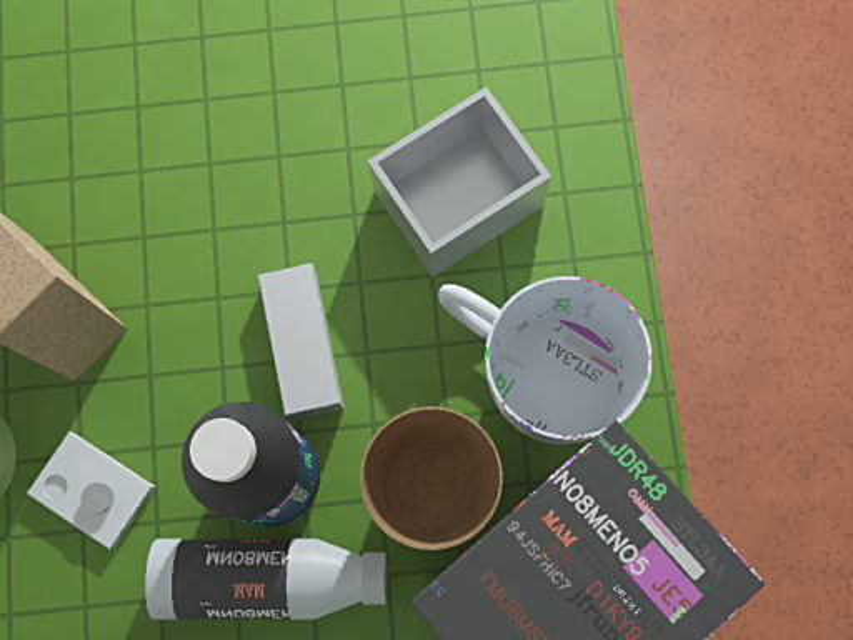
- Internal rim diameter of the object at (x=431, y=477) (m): 0.08 metres
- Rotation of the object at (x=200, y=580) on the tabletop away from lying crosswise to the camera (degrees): 0 degrees
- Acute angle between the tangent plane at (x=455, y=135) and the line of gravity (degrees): 1 degree
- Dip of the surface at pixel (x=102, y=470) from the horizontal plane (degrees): 0 degrees
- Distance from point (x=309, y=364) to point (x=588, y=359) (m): 0.18 metres
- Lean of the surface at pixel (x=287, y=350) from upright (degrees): 90 degrees
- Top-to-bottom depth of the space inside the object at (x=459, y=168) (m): 0.05 metres
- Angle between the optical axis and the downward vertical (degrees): 13 degrees
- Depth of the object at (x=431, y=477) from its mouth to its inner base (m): 0.08 metres
